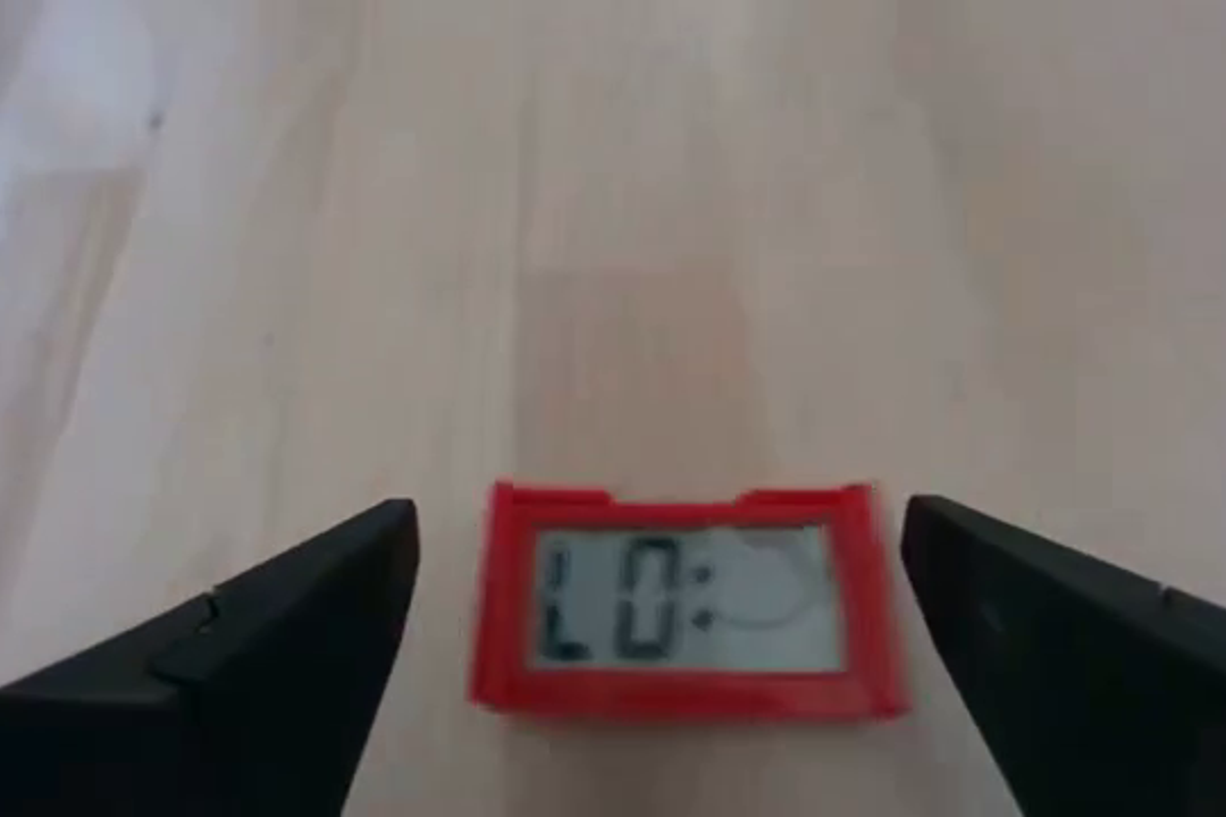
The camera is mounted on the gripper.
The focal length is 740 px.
Teleop here, how wide is the small red-framed digital clock so I can set the jaws?
A. 17 mm B. 9 mm C. 33 mm
Answer: C
Along its longest axis, how long is the small red-framed digital clock?
A. 235 mm B. 124 mm C. 65 mm D. 35 mm
Answer: C
Need depth of the small red-framed digital clock from the camera.
A. 522 mm B. 247 mm C. 117 mm
Answer: C
